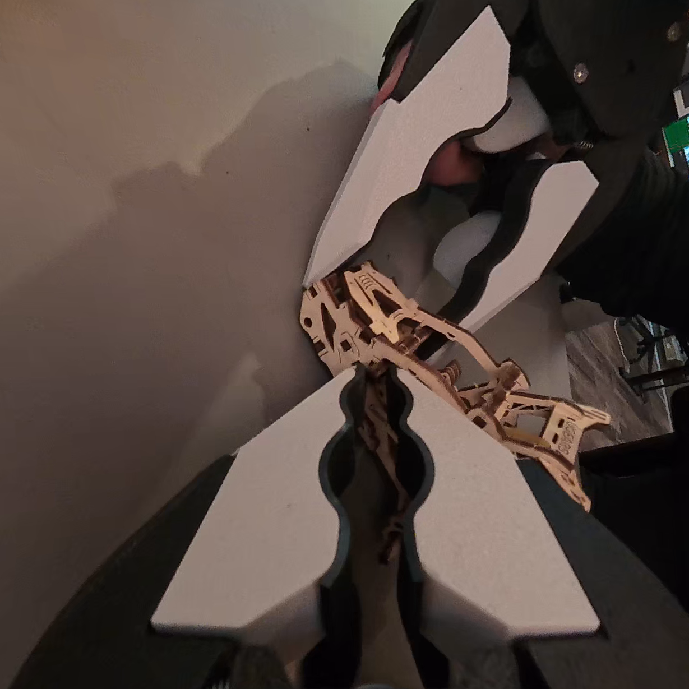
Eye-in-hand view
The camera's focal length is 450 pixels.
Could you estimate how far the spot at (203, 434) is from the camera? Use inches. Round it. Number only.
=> 5
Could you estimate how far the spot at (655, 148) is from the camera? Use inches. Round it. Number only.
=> 83
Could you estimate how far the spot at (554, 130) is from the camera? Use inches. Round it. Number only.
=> 7
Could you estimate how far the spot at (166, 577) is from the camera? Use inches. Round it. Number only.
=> 3
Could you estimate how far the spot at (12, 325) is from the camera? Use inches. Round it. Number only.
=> 4
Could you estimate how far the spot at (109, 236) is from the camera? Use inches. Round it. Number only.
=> 5
